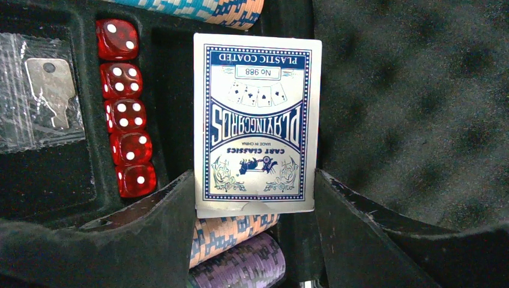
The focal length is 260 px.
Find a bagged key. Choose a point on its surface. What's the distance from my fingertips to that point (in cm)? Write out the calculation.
Where the fingertips would meet: pixel (255, 174), depth ~ 14.9 cm
Bagged key: pixel (42, 102), depth ~ 12.3 cm
Forward = object depth - fingertip depth = 12.3 - 14.9 = -2.6 cm
Right of the fingertips ~ -10.3 cm
Down from the fingertips ~ -3.8 cm
Distance = sqrt(forward**2 + right**2 + down**2) = sqrt((-2.6)**2 + (-10.3)**2 + (-3.8)**2) = 11.3 cm
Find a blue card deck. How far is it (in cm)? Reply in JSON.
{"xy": [257, 123], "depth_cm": 13.3}
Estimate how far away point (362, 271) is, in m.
0.077
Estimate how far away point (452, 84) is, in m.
0.163
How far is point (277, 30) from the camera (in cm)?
18.1
